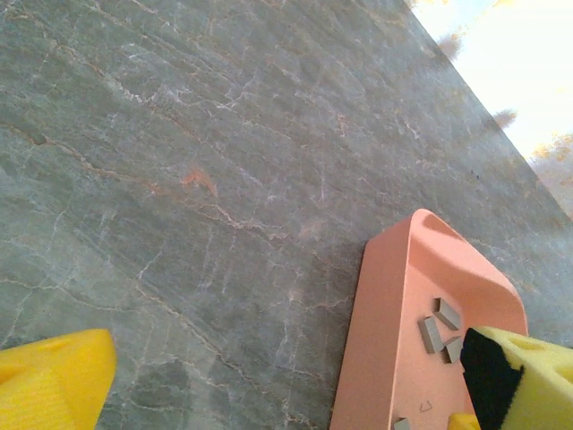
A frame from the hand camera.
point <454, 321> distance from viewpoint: 10.4 inches.
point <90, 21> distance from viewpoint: 7.1 inches.
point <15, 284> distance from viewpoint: 4.9 inches.
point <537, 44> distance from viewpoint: 17.2 inches.
